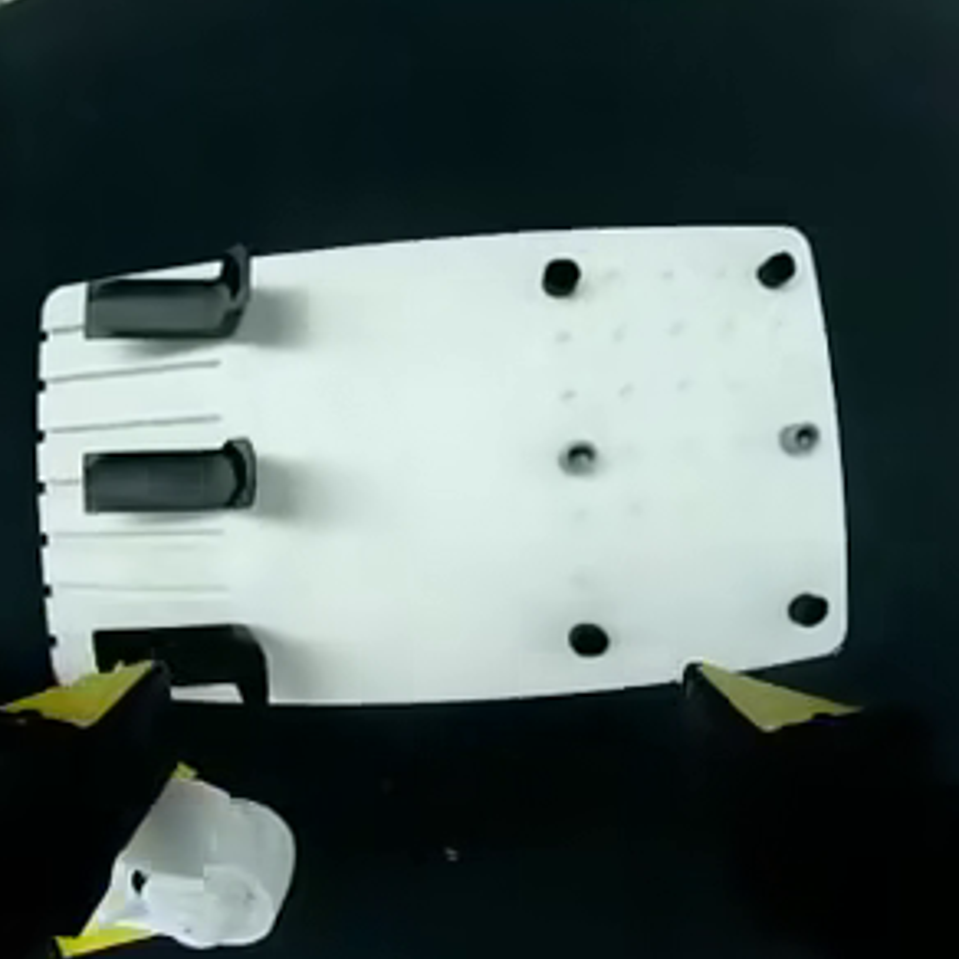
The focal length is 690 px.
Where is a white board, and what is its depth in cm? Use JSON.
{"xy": [425, 550], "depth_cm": 22.6}
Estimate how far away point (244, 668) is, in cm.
18.8
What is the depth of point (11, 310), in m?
0.256
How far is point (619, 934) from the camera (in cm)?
21.1
